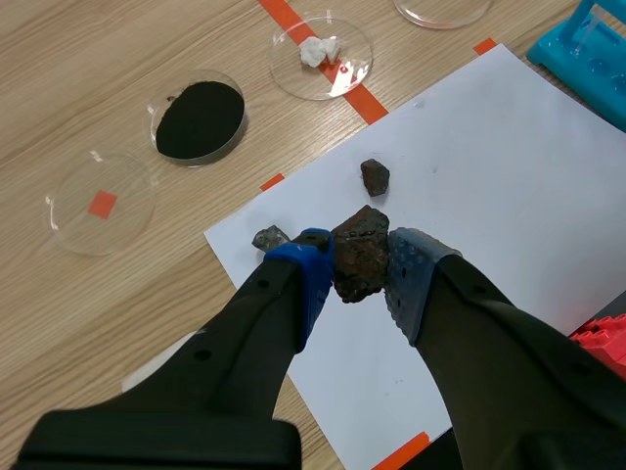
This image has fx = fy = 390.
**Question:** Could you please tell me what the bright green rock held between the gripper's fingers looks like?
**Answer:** The held rock is dark brown, not green.

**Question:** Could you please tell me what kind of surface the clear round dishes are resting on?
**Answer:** A light wooden tabletop

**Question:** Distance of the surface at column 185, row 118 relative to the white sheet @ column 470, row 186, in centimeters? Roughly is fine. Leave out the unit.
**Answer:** 24

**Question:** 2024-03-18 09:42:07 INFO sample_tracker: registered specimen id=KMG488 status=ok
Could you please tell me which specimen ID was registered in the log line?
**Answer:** KMG488

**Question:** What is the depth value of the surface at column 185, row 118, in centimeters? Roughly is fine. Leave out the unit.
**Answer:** 33

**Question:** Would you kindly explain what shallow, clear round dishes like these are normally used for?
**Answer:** They are normally used to hold small samples or cultures in a laboratory.

